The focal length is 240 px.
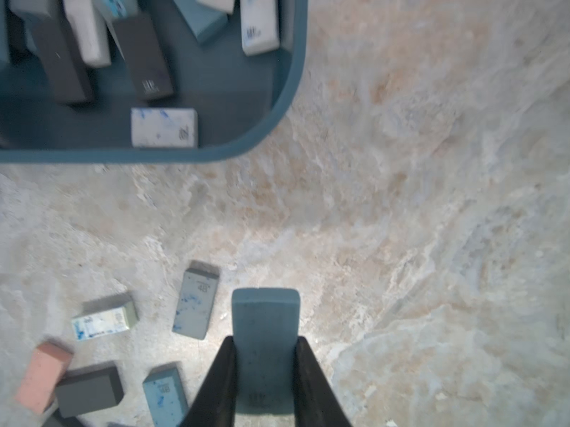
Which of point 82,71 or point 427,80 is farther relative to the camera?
point 427,80

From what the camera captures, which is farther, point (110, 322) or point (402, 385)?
point (402, 385)

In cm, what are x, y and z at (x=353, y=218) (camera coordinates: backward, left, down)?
(-18.2, -5.0, 0.4)

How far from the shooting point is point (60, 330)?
0.175 meters

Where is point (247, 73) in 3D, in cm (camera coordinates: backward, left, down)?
(-16.9, 2.7, -9.2)

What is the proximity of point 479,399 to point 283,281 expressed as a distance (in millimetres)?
171

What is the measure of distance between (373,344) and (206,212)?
0.515 feet

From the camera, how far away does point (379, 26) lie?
0.574 feet

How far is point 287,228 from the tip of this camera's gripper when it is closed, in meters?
0.094

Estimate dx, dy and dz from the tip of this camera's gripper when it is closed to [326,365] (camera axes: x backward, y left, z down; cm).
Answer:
(-9.2, -3.7, 5.8)

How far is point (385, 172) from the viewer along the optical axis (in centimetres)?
18.1

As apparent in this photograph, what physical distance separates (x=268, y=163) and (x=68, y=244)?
0.536 ft

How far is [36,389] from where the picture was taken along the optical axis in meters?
0.168

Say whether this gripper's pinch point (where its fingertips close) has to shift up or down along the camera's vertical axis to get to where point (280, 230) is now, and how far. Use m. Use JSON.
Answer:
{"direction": "up", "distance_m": 0.039}

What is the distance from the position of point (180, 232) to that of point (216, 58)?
0.119 m

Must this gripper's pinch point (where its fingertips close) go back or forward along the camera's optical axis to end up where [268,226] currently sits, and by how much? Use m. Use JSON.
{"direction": "forward", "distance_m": 0.084}

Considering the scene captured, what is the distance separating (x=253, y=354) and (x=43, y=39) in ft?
0.700

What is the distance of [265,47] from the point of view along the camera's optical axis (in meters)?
0.159

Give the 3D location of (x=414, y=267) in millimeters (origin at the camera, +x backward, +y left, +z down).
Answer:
(-186, -95, 38)

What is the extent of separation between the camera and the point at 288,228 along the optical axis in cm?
18.0

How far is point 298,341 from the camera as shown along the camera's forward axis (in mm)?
89

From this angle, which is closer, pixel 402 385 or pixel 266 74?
pixel 266 74

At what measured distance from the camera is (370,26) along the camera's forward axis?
0.175 m

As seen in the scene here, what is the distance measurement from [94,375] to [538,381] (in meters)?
0.335

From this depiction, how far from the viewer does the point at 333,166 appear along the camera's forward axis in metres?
0.179
